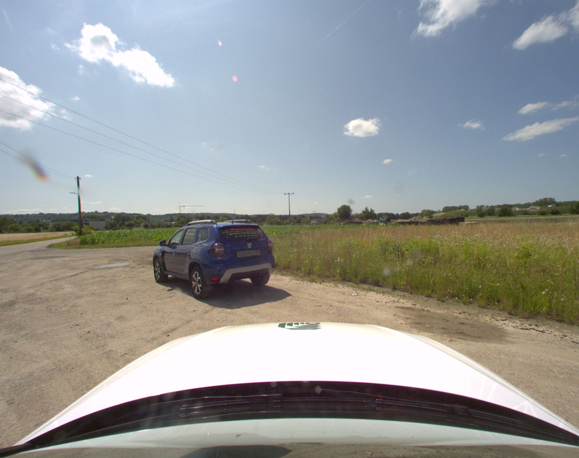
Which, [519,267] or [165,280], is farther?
[165,280]

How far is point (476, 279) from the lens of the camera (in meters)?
4.96

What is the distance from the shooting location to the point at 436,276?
18.0 feet

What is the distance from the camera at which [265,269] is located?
5757 millimetres

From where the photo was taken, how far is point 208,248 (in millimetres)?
5445

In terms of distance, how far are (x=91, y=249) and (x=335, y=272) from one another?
19.2 meters

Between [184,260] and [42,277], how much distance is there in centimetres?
612

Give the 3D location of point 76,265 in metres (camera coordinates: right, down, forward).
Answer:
(-9.15, 1.53, 11.36)

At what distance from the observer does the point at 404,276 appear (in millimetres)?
6103

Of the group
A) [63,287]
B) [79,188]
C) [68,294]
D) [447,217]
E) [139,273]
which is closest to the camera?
[68,294]

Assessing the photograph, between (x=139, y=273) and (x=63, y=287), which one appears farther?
(x=139, y=273)

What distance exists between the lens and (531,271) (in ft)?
16.7

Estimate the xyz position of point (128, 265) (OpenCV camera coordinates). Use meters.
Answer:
(-6.61, 1.48, 10.87)

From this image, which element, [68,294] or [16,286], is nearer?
[68,294]

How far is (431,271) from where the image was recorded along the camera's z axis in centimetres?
583

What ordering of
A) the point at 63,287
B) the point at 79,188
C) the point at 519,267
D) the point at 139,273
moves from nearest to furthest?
the point at 519,267 < the point at 63,287 < the point at 139,273 < the point at 79,188

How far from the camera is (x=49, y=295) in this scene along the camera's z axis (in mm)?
6393

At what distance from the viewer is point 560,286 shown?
14.1 feet

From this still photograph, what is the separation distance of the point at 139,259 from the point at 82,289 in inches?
244

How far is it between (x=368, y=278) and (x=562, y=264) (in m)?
3.73

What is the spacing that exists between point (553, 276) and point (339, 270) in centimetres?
425

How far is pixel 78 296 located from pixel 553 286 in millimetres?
9684

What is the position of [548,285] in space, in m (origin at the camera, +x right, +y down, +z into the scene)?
(4.60, 1.00, 4.49)
